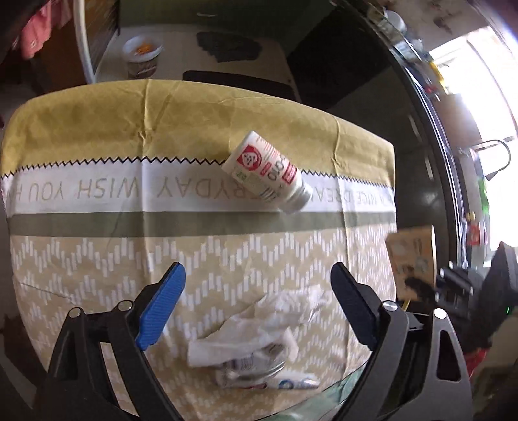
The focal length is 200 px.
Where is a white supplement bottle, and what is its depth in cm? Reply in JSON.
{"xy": [256, 164], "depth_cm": 15.8}
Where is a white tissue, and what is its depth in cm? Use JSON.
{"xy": [268, 322], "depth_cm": 15.8}
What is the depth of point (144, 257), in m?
0.15
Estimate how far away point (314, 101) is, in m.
1.05
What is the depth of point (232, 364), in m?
0.14
